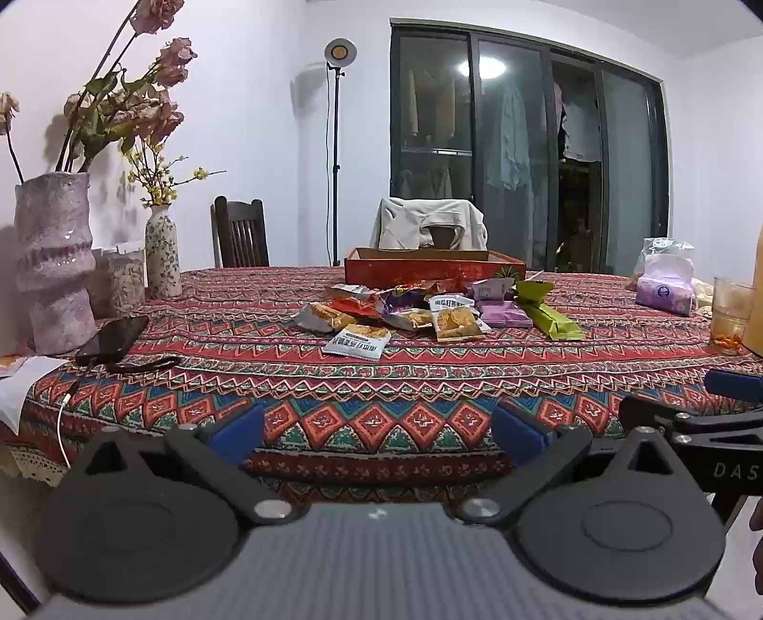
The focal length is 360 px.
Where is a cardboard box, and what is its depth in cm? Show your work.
Pixel: (375, 267)
Edge pixels: (344, 267), (526, 269)
Size in pixels = √((526 − 344)² + (269 − 267)²) = 182 px
Actual size ≈ 32.0 cm
Distance = focal length × actual size / size in pixels = 360 × 32.0 / 182 = 63.3 cm
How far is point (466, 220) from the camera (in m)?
1.537
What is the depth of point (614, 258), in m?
2.292
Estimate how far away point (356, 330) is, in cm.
39.2
